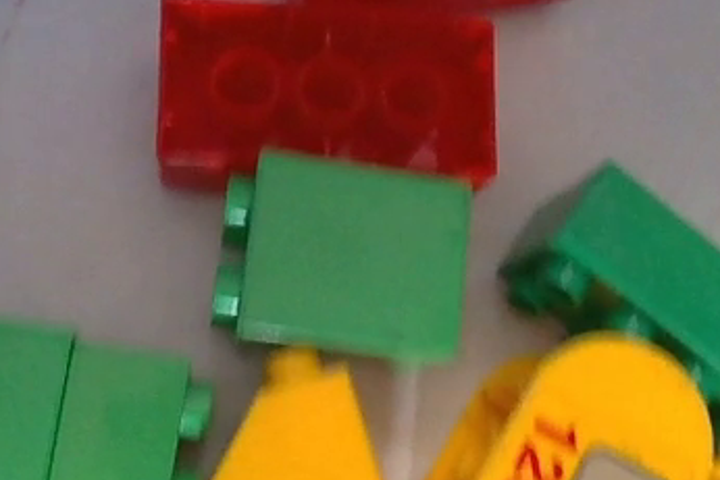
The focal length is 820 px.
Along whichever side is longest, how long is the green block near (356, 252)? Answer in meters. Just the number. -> 0.046
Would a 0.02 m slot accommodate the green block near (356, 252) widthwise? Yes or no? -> no
